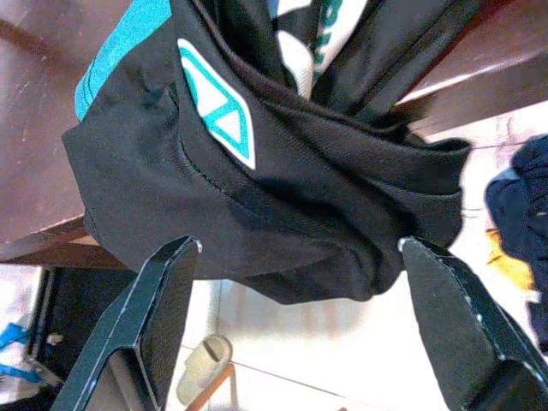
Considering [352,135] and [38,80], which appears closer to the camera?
[352,135]

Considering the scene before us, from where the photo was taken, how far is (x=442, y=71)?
11.3cm

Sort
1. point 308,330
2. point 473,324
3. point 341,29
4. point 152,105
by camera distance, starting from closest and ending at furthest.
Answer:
point 473,324
point 341,29
point 152,105
point 308,330

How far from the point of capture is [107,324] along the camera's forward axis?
0.073 meters

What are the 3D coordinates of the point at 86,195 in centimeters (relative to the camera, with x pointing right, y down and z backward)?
(-10.6, -0.5, -20.1)

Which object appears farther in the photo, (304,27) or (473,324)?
(304,27)

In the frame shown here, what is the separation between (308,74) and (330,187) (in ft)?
0.128

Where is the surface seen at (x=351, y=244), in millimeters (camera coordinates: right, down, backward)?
(32, 15, -135)

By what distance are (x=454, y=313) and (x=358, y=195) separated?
5.3 centimetres

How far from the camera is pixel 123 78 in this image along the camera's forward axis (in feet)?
0.592

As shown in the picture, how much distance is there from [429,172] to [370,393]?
2.393 ft

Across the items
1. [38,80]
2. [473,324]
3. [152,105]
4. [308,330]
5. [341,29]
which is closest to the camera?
[473,324]

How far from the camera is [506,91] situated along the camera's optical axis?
0.118m

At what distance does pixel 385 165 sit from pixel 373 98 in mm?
25

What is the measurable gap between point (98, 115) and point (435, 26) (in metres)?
0.165

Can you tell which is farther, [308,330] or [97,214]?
[308,330]

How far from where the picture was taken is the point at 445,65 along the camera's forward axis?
11.3 cm

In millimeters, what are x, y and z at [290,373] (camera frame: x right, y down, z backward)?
(53, 407, -831)

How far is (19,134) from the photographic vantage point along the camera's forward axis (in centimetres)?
36.3

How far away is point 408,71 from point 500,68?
27 mm

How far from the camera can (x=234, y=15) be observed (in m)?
0.115

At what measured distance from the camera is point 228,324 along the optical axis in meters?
0.967

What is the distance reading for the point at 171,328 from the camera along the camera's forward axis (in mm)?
85
